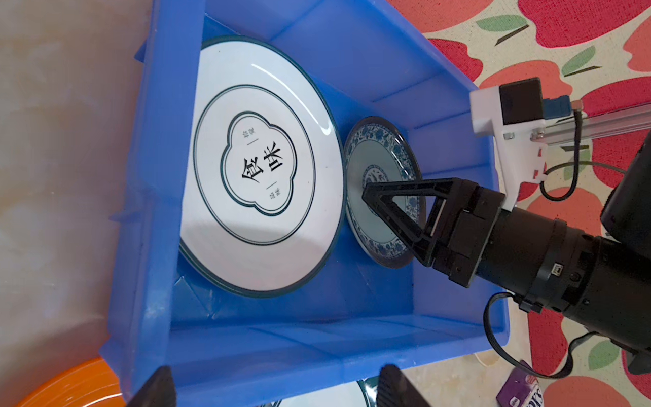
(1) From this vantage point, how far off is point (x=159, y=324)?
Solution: approximately 12.3 centimeters
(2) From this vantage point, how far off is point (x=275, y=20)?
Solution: approximately 25.7 centimeters
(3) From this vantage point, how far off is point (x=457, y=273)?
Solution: approximately 24.8 centimeters
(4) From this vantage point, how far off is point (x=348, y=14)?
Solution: approximately 25.7 centimeters
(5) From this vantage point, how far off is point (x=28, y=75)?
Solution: approximately 16.2 centimeters
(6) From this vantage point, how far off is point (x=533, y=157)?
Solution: approximately 27.0 centimeters
